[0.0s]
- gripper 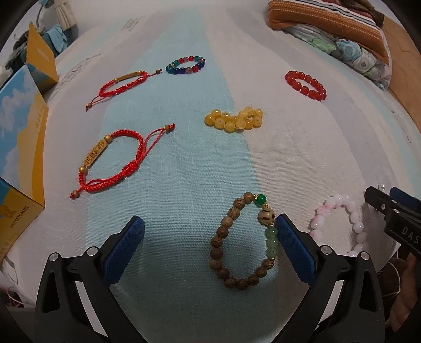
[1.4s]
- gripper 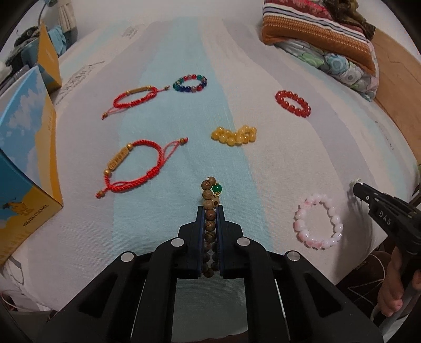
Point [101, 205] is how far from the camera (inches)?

5.2in.

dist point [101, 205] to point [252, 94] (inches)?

11.2in.

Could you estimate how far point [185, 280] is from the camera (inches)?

4.5in.

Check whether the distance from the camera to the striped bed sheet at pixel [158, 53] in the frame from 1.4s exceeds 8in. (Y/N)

Y.

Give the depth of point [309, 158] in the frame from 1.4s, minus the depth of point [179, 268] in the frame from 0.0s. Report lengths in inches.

4.1in.

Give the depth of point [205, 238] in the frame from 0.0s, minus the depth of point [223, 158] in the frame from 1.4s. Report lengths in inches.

-2.9in.

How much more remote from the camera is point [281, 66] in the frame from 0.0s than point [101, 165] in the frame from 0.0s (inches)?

4.5in.

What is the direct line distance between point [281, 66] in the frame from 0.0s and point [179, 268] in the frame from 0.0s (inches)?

13.5in.

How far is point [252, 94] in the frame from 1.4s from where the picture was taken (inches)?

10.2in.

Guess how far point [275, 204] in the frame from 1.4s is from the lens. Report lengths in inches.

6.2in.

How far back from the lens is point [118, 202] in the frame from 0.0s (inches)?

4.4in.

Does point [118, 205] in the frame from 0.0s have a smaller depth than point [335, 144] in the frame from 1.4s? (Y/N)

Y.

